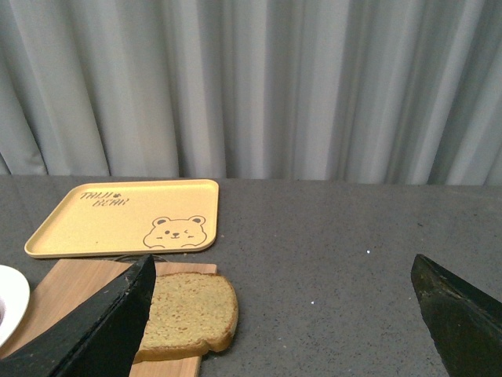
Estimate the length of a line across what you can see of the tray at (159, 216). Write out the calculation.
Physical span ≈ 31.0 cm
Opposite edges: (43, 221), (217, 214)
Span in pixels = √((217 - 43)² + (221 - 214)²) = 174 px
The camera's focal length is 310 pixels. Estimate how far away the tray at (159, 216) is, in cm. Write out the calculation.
Depth = focal length · physical span / span in pixels = 310 · 31.0 / 174 = 55.2 cm
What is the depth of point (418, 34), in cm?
56.2
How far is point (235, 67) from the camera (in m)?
0.632
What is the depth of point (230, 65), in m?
0.632
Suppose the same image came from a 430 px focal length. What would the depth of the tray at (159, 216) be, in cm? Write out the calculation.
Depth = focal length · physical span / span in pixels = 430 · 31.0 / 174 = 76.6 cm
